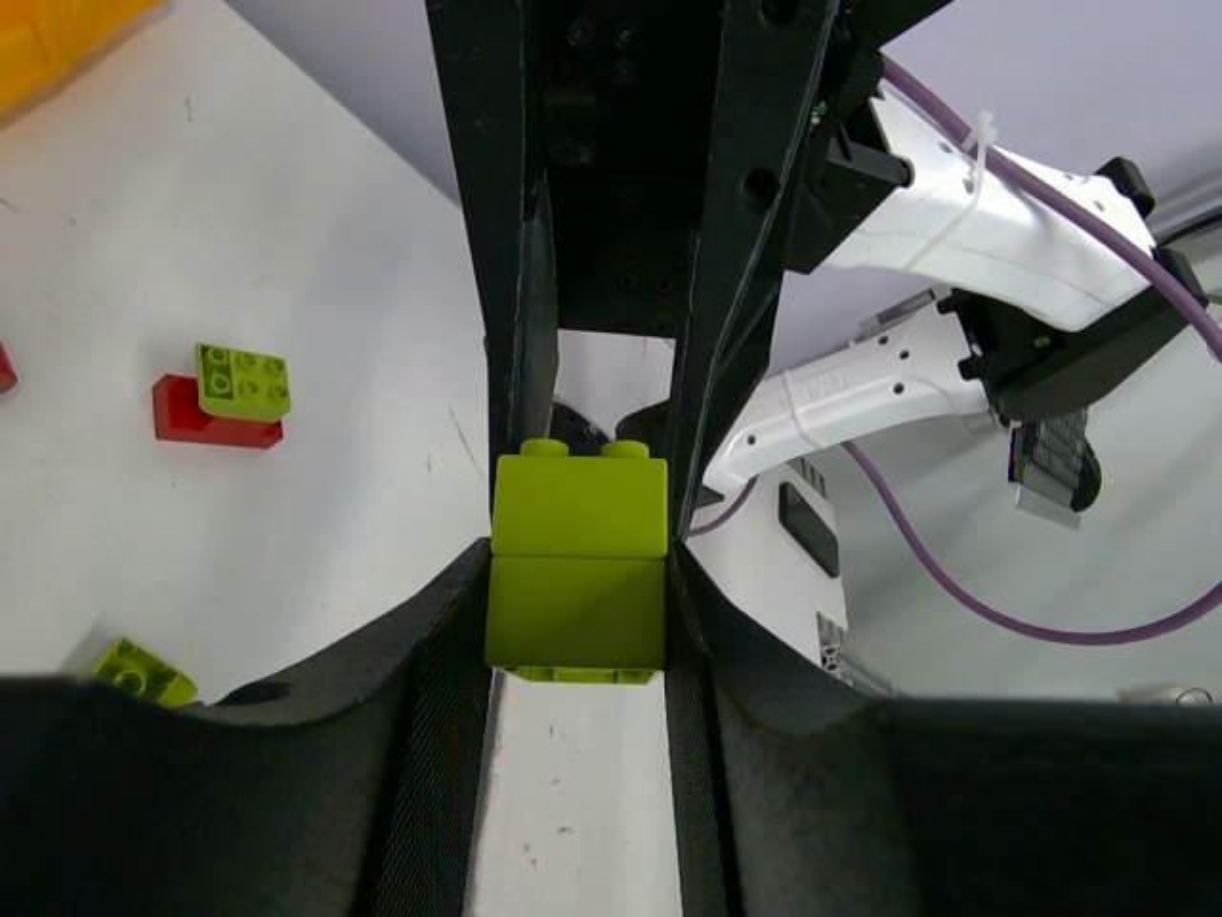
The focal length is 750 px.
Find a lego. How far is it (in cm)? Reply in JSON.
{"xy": [128, 667], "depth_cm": 34.3}
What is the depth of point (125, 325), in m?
0.410
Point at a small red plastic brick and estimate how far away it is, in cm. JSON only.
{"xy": [180, 421], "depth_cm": 39.7}
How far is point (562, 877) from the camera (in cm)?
50.5
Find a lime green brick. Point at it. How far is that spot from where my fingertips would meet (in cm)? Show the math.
Where the fingertips would meet: at (578, 552), depth ≈ 14.9 cm
Lime green brick: at (243, 386), depth ≈ 38.6 cm
Ahead = object depth − fingertip depth = 38.6 − 14.9 = 23.7 cm
Right of the fingertips ≈ -18.4 cm
Down from the fingertips ≈ -5.7 cm
Total distance = √(ahead² + right² + down²) = √(23.7² + (-18.4)² + (-5.7)²) = 30.5 cm
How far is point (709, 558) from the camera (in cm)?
80.7
